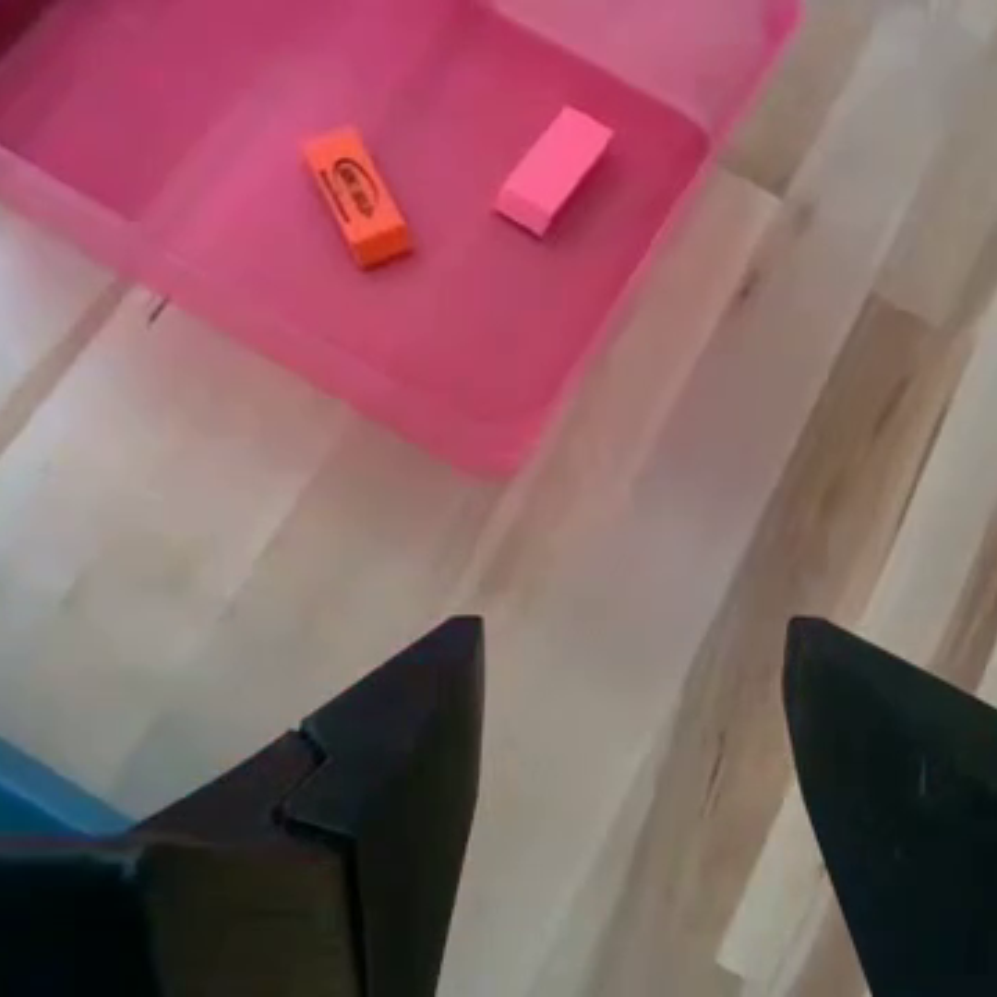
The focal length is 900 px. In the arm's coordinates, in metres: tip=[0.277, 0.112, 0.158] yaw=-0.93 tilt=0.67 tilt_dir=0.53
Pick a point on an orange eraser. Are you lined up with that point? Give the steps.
Orange eraser: at (355, 195)
Spot straight below the gripper: (553, 749)
Gap right in the picture ≈ -0.072 m
Gap up in the picture ≈ 0.186 m
Picture right, in the arm's axes = (cos(yaw), sin(yaw)) = (cos(-0.93), sin(-0.93)) = (0.598, -0.802)
Picture up, in the arm's axes = (-sin(yaw), cos(yaw)) = (0.802, 0.598)
Move = gap right · picture right + gap up · picture up = -0.072 · (0.598, -0.802) + 0.186 · (0.802, 0.598) = (0.106, 0.169) m
Goal = tip + move = (0.277, 0.112) + (0.106, 0.169) = (0.383, 0.281) m
Distance to move = √(0.106² + 0.169²) = 0.199 m
Lined up (within 0.02 m)? 0.199 ≥ 0.02, so no
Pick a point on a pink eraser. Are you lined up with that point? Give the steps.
Pink eraser: at (555, 167)
Spot straight below the gripper: (553, 749)
Gap right in the picture ≈ -0.002 m
Gap up in the picture ≈ 0.203 m
Picture right, in the arm's axes = (cos(yaw), sin(yaw)) = (cos(-0.93), sin(-0.93)) = (0.598, -0.802)
Picture up, in the arm's axes = (-sin(yaw), cos(yaw)) = (0.802, 0.598)
Move = gap right · picture right + gap up · picture up = -0.002 · (0.598, -0.802) + 0.203 · (0.802, 0.598) = (0.162, 0.123) m
Goal = tip + move = (0.277, 0.112) + (0.162, 0.123) = (0.439, 0.235) m
Distance to move = √(0.162² + 0.123²) = 0.203 m
Lined up (within 0.02 m)? 0.203 ≥ 0.02, so no
